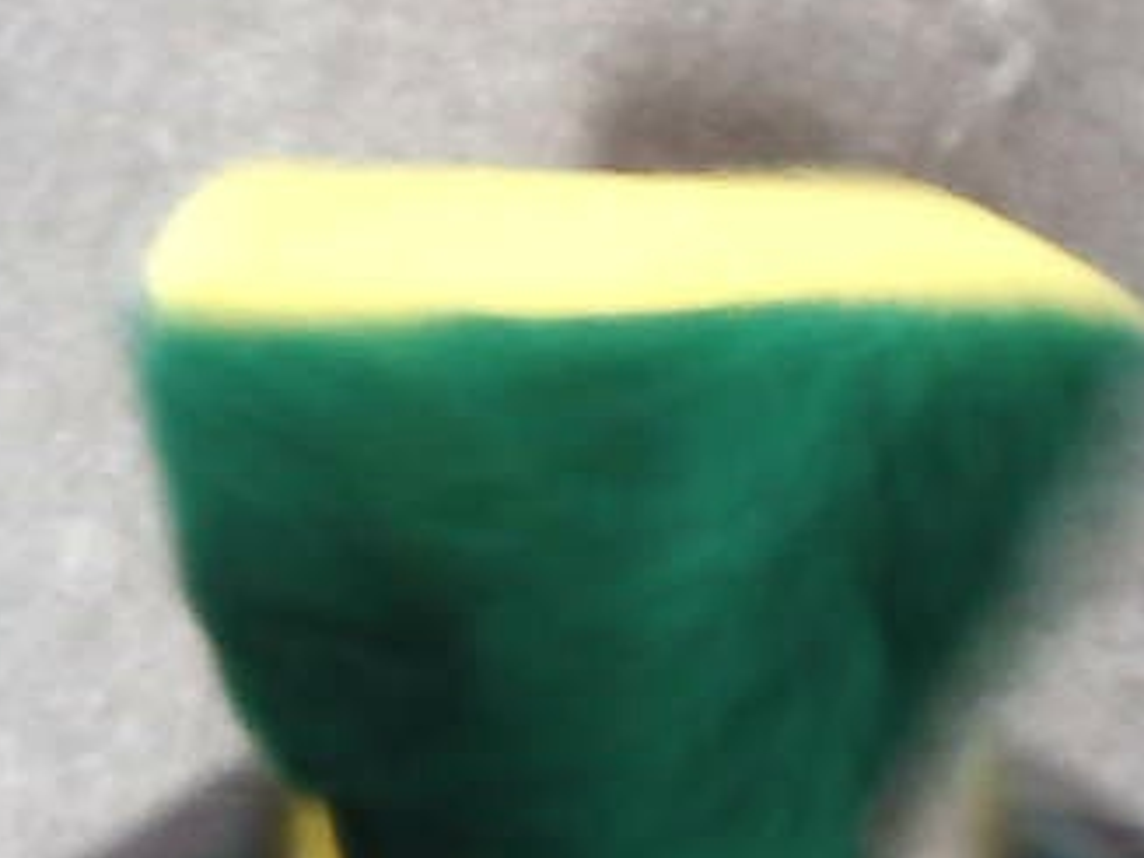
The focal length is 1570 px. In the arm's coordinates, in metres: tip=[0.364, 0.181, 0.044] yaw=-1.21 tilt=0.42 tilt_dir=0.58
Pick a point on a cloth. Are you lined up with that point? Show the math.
Cloth: at (617, 754)
Spot straight below the gripper: (642, 773)
Offset right in the picture ≈ -0.001 m
Offset up in the picture ≈ 0.003 m
Picture right, in the arm's axes = (cos(yaw), sin(yaw)) = (cos(-1.21), sin(-1.21)) = (0.353, -0.936)
Picture up, in the arm's axes = (-sin(yaw), cos(yaw)) = (0.936, 0.353)
Move = offset right × picture right + offset up × picture up = -0.001 × (0.353, -0.936) + 0.003 × (0.936, 0.353) = (0.002, 0.002) m
Goal = tip + move = (0.364, 0.181) + (0.002, 0.002) = (0.366, 0.183) m
Length of the move = √(0.002² + 0.002²) = 0.003 m
Lined up (within 0.02 m)? 0.003 < 0.02, so yes
